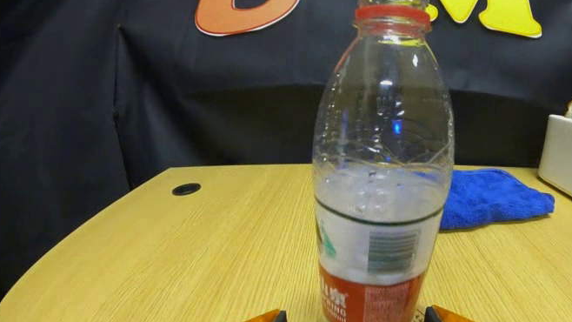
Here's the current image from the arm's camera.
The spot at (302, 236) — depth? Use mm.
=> Roughly 302 millimetres.
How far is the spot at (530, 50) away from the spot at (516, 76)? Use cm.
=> That's roughly 8.8 centimetres.
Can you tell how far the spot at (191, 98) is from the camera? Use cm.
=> Maybe 60.3 centimetres.
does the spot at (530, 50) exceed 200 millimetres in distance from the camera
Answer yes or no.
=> yes
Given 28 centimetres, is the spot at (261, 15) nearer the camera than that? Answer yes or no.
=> no
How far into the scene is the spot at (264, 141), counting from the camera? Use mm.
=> Maybe 608 millimetres.
